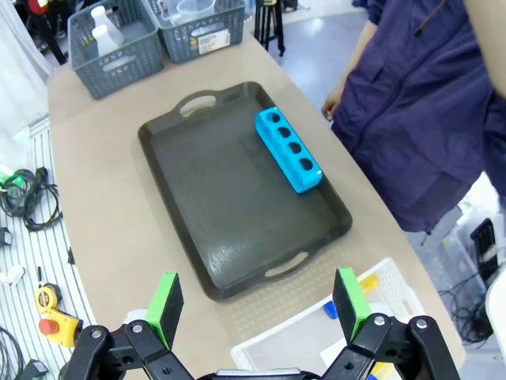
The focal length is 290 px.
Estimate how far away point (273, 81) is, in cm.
64.9
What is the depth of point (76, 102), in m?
0.627
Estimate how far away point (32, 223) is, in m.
0.628
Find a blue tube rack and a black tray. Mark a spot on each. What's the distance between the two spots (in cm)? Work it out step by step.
Blue tube rack: at (289, 150), depth ≈ 51.1 cm
Black tray: at (229, 206), depth ≈ 52.3 cm
Gap in the image plane ≈ 14.8 cm
Depth gap = 52.3 − 51.1 = 1.2 cm
Distance = √(gap in the image plane² + depth gap²) = √(14.8² + 1.2²) = 14.8 cm
